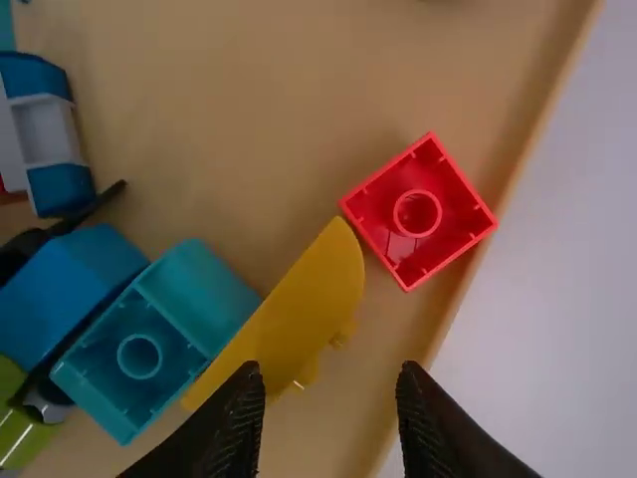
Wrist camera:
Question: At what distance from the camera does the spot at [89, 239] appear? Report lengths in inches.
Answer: It's roughly 4.5in from the lens.

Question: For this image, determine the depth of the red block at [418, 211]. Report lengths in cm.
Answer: 11.5cm.

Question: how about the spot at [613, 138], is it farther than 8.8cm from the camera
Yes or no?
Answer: Yes

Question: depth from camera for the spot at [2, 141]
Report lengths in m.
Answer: I'd say 0.114m.

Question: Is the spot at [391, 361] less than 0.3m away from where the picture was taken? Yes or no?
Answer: Yes

